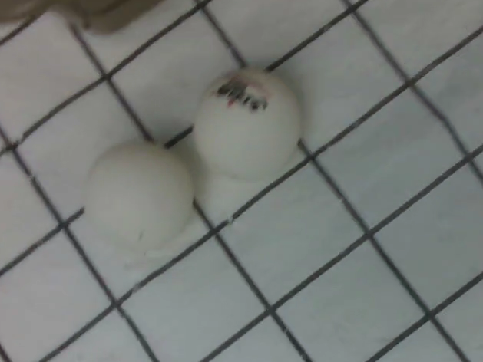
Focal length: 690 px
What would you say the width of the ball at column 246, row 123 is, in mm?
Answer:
38
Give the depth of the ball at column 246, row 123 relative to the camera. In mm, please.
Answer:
244
